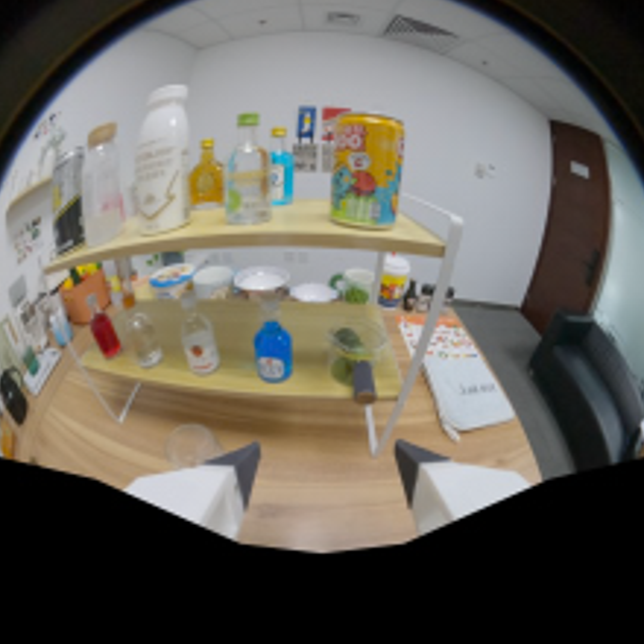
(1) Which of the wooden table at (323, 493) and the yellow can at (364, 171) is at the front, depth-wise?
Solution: yellow can
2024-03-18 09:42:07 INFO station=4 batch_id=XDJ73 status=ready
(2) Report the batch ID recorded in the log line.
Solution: XDJ73
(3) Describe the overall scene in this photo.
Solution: A two-level stand holding bottles, bowls and other containers sits on a wooden table in a white-walled room. Two gripper fingers reach in from the bottom of the view. A door and a dark sofa are visible on the right.
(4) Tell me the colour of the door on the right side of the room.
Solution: The door is dark reddish-brown.
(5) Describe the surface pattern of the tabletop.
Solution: Light brown wood grain
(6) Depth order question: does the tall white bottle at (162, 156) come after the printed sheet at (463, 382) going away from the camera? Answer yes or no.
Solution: No
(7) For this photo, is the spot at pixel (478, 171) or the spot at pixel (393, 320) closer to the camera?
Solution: spot at pixel (393, 320)
